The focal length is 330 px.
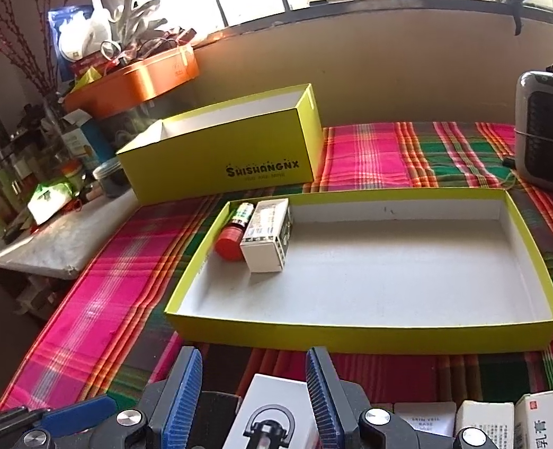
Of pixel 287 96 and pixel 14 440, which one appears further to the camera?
pixel 287 96

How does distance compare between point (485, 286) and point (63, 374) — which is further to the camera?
point (63, 374)

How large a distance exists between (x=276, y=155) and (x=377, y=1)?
40.4cm

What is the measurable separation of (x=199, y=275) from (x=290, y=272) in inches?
3.04

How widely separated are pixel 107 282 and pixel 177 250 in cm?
9.4

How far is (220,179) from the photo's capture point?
0.42 m

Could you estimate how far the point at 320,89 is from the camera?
62.3cm

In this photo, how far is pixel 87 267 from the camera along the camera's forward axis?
0.38 m

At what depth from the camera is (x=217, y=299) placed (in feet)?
0.88

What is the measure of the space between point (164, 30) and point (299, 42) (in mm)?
262

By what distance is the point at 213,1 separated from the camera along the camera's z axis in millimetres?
579

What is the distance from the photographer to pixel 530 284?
18.8cm

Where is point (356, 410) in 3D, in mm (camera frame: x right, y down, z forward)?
(23, 51, 78)

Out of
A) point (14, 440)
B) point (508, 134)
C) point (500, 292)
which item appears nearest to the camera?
point (14, 440)

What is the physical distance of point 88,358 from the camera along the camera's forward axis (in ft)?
0.82

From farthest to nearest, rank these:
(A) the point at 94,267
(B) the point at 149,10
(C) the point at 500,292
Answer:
(B) the point at 149,10 > (A) the point at 94,267 > (C) the point at 500,292

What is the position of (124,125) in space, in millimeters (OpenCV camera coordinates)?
(-312, -217, 616)

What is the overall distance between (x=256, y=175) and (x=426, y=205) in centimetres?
20.9

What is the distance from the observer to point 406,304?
0.22 metres

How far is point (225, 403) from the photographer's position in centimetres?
16.8

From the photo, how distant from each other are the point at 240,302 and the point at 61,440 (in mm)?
203

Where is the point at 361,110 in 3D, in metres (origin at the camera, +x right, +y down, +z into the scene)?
(0.171, -0.231, 0.618)

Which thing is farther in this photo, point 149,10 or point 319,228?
point 149,10
